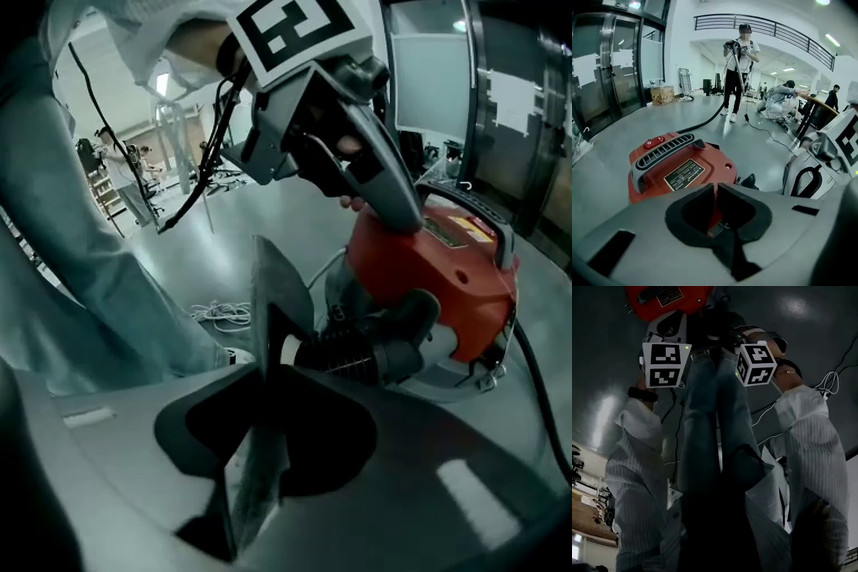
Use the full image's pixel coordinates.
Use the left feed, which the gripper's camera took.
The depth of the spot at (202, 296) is 28 inches.
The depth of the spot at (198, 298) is 28 inches.
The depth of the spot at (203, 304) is 26 inches.
